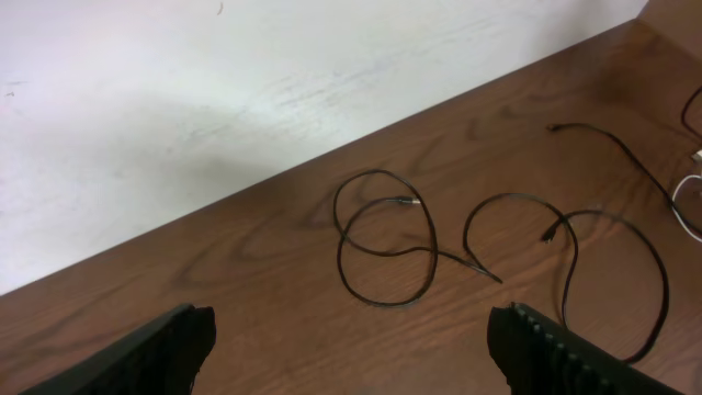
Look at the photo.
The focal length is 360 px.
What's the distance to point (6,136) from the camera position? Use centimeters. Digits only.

34.3

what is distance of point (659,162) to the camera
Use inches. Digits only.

24.2

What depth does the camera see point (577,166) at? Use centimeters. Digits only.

61.3

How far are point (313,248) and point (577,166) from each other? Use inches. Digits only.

18.7

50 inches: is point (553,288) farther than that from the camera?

no

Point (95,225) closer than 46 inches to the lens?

yes

